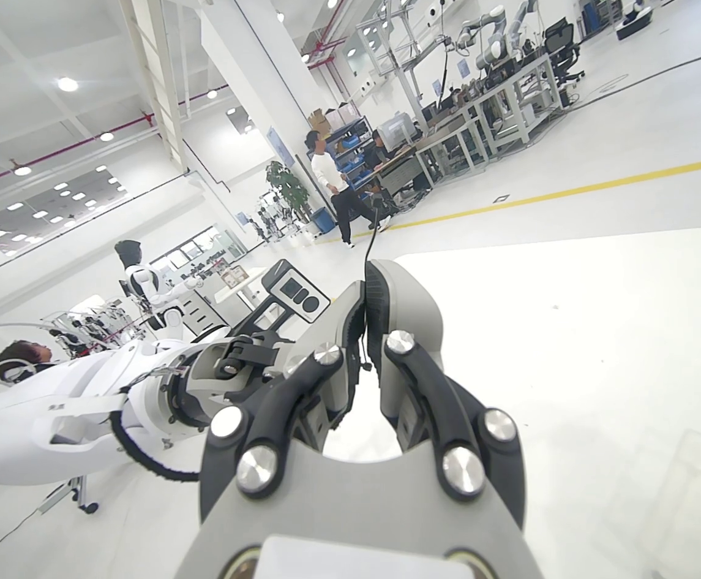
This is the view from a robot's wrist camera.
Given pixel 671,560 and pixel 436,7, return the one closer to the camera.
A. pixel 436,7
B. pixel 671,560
B.
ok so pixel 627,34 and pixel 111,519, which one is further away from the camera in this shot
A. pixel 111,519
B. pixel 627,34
B.
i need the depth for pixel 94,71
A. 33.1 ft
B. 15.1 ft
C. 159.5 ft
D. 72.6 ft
B.
